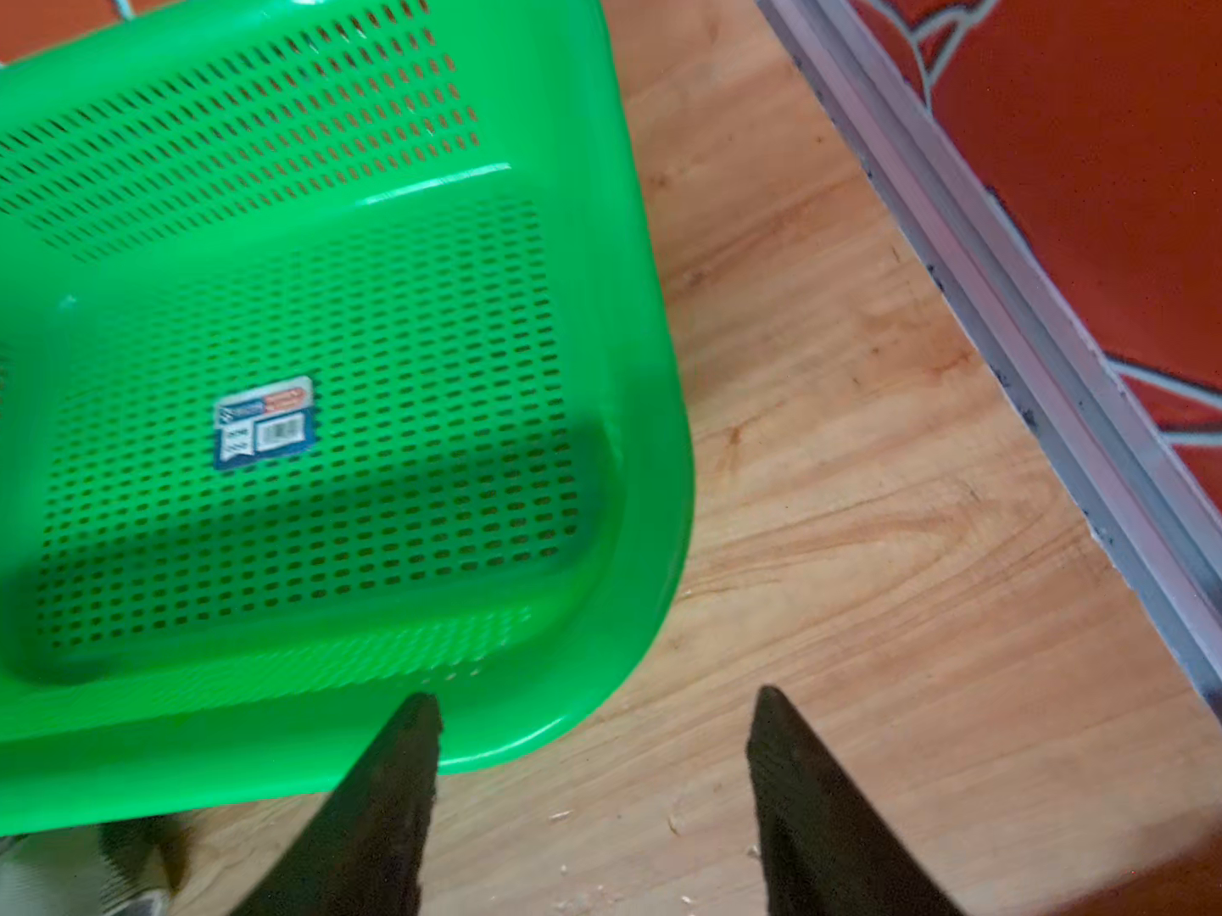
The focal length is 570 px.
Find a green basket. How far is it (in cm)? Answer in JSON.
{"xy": [248, 449], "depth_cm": 27.7}
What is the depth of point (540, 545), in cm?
23.8
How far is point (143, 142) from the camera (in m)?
0.258
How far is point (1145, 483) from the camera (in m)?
0.224
